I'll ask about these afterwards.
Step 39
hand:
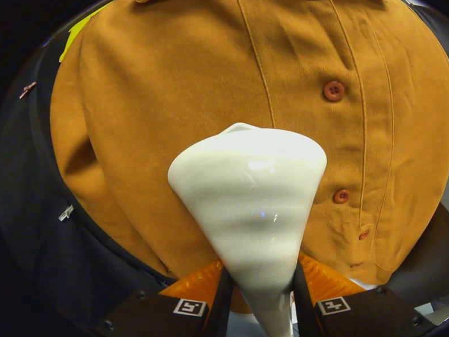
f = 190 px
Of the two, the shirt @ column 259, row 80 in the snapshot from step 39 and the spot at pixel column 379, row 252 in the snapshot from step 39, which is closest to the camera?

shirt @ column 259, row 80 in the snapshot from step 39

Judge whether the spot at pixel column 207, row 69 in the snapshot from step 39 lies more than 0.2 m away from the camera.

Nope

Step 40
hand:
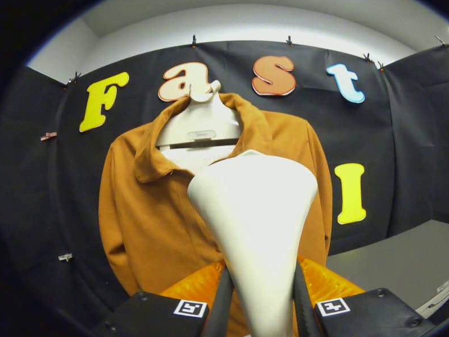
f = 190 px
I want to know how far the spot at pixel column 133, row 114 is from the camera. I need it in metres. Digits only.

0.745

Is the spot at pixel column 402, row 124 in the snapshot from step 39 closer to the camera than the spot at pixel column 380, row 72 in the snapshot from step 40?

Yep

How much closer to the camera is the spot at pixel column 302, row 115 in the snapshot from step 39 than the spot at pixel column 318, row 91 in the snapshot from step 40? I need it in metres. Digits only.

0.621

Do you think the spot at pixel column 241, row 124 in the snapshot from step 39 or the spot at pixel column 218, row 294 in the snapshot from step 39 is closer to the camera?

spot at pixel column 218, row 294 in the snapshot from step 39

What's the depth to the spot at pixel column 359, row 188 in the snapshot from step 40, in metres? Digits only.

0.712

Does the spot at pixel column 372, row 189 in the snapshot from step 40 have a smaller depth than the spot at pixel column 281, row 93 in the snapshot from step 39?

Nope

